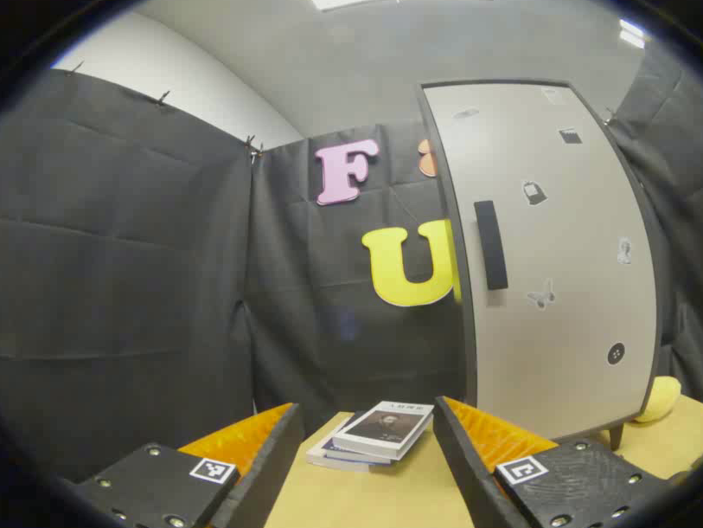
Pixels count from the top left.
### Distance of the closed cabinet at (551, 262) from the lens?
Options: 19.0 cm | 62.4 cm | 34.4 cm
34.4 cm

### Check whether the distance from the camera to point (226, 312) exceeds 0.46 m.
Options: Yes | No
Yes

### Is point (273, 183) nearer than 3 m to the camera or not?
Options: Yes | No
Yes

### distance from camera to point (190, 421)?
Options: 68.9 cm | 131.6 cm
68.9 cm

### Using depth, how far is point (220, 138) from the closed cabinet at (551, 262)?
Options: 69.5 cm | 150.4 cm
150.4 cm

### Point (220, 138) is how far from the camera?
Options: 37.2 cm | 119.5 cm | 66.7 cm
119.5 cm

